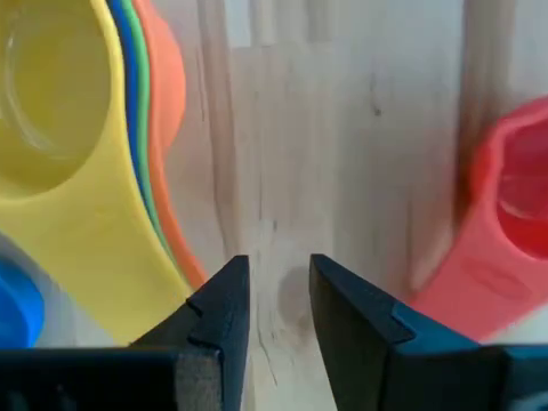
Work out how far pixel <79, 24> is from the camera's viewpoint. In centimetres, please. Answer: 13.8
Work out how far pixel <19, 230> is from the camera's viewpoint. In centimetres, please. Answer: 10.2
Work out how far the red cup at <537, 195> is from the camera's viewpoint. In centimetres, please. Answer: 14.1
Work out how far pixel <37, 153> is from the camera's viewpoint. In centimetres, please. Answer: 14.1
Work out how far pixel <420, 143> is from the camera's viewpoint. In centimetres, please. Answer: 15.0
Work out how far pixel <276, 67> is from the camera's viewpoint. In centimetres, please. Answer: 14.5
